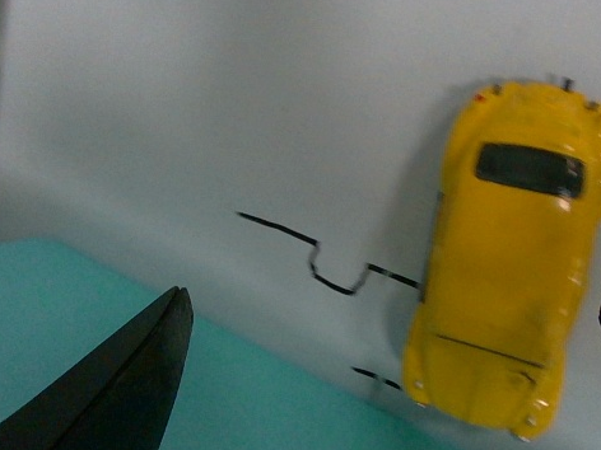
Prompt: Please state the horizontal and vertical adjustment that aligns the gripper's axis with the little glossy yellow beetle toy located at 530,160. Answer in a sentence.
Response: To aim the arm at the little glossy yellow beetle toy located at 530,160, jog it 3.9 cm to the right and 1.0 cm up.

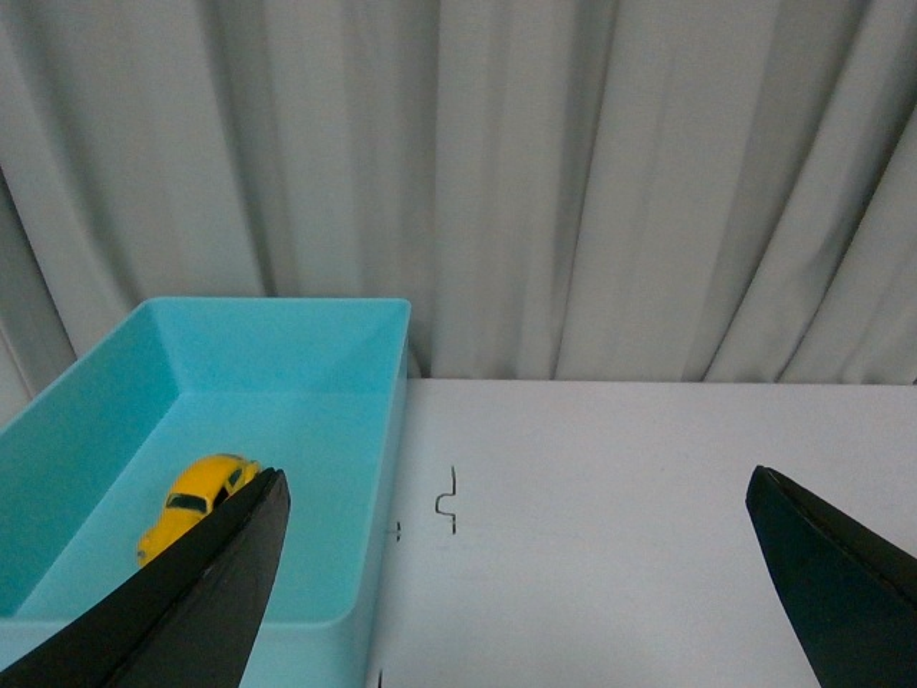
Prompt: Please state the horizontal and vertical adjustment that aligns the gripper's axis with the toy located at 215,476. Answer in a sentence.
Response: To aim the arm at the toy located at 215,476, jog it 17.4 cm to the left and 19.8 cm down.

